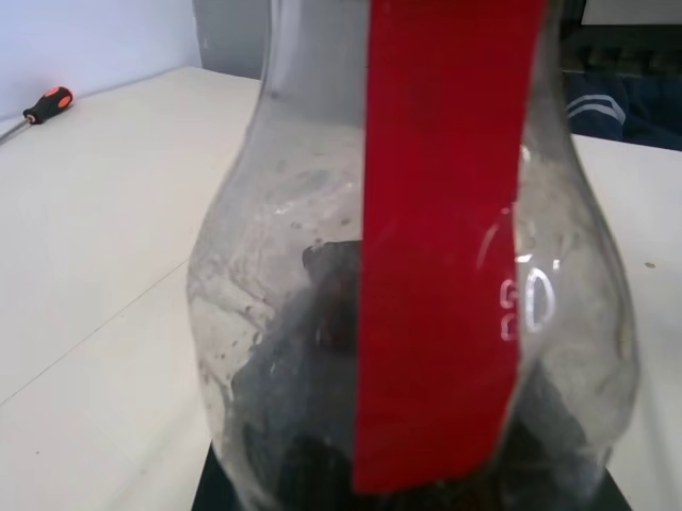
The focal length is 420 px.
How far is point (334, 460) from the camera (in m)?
0.07
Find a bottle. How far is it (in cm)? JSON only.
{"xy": [288, 295], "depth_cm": 17.3}
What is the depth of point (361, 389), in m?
0.08
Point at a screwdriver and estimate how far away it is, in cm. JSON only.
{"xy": [58, 98], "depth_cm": 54.6}
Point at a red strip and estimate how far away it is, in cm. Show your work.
Pixel: (451, 61)
Edges: (364, 242), (513, 249)
Size in pixels = √((513 - 364)² + (249 - 242)²) = 149 px
True size ≈ 3.0 cm
Depth = focal length · true size / size in pixels = 420 · 3.0 / 149 = 8.5 cm
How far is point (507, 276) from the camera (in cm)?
8.7
